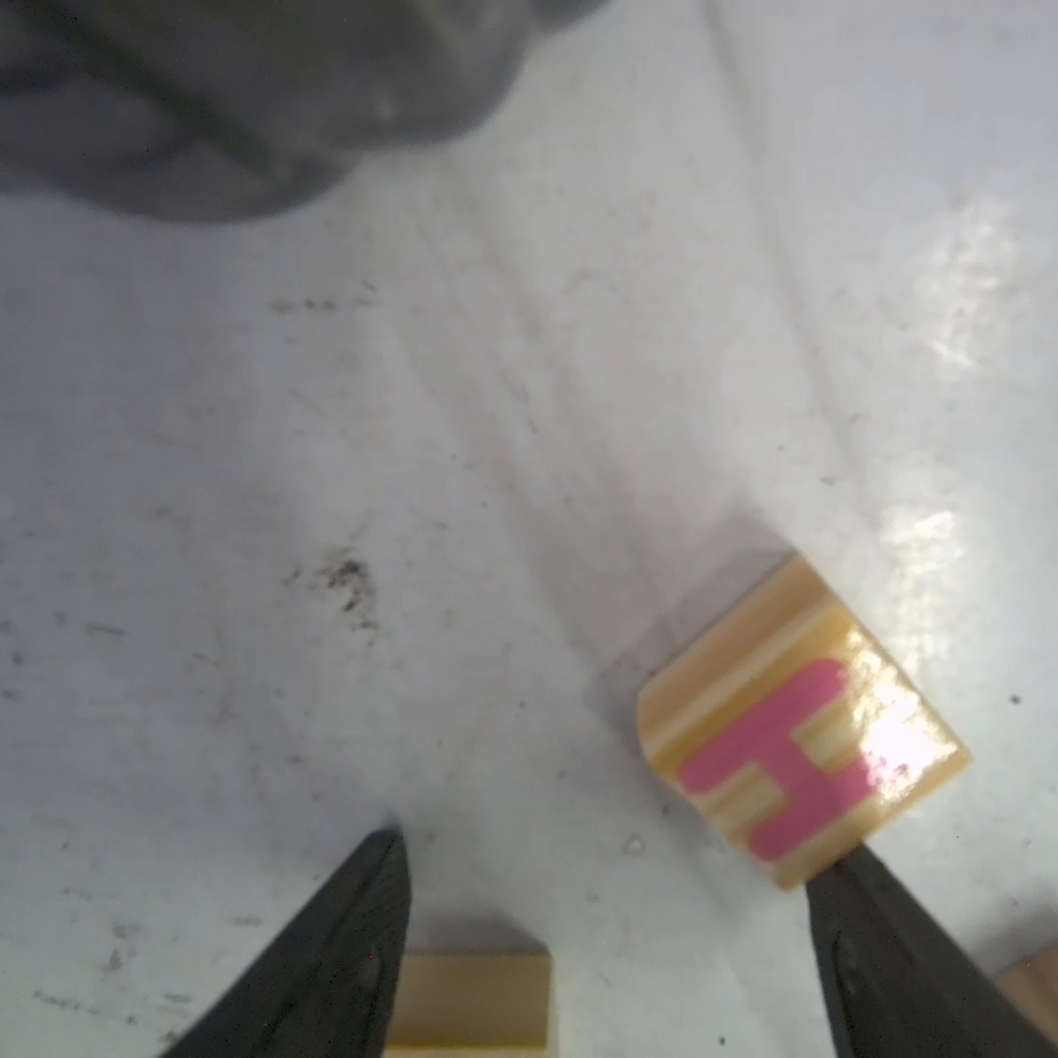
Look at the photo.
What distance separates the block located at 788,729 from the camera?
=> 7.0 centimetres
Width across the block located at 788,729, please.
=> 2.9 centimetres
